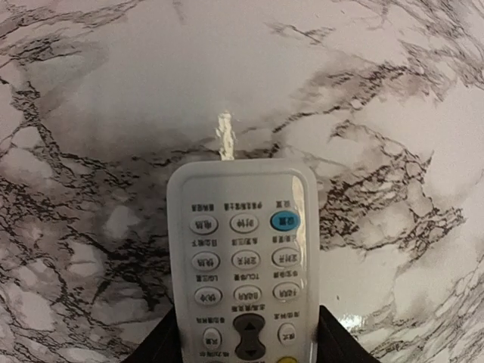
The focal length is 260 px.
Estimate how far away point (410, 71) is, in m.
0.121
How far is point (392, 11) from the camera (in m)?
0.121
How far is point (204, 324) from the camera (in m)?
0.074
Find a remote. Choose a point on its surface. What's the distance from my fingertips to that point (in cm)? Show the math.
Where the fingertips would meet: at (249, 319), depth ≈ 9.3 cm
Remote: at (244, 218), depth ≈ 7.8 cm
Ahead = object depth - fingertip depth = 7.8 - 9.3 = -1.5 cm
Right of the fingertips ≈ -0.2 cm
Down from the fingertips ≈ -4.3 cm
Distance = √(ahead² + right² + down²) = √((-1.5)² + (-0.2)² + (-4.3)²) = 4.6 cm
